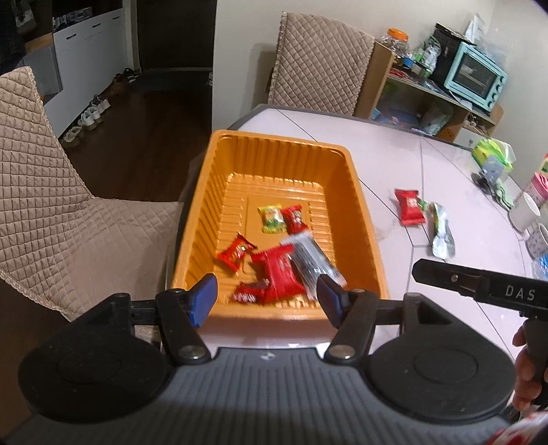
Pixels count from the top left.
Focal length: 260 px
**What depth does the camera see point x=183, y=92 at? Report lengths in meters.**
Around 2.11 m

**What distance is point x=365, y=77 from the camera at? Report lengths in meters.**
Around 1.03 m

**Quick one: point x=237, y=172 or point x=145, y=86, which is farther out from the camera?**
Point x=145, y=86

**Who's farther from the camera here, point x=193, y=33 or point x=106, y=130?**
Point x=193, y=33

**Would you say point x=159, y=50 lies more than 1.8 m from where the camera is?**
Yep

